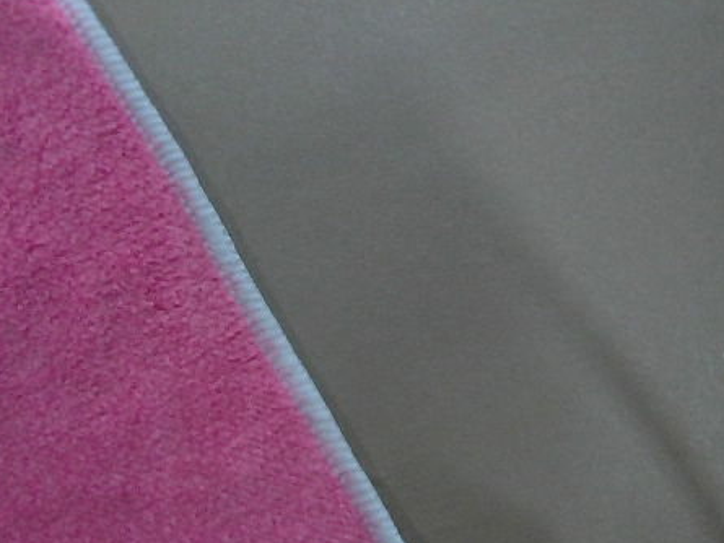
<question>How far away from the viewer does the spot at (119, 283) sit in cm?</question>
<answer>approximately 18.6 centimeters</answer>
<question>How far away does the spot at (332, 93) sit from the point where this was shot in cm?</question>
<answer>approximately 18.9 centimeters</answer>
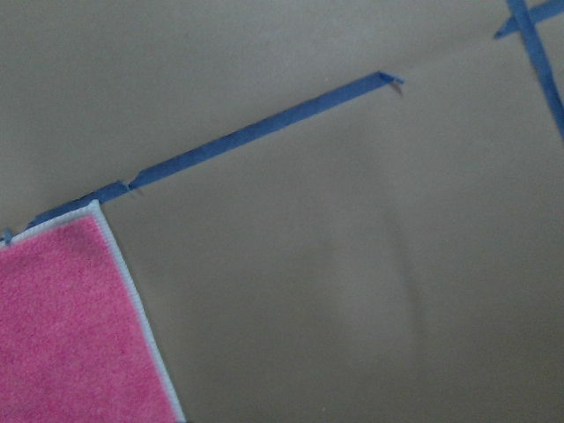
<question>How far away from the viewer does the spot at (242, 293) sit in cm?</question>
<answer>approximately 26.8 centimeters</answer>
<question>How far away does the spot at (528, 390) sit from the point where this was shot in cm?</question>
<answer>approximately 25.4 centimeters</answer>
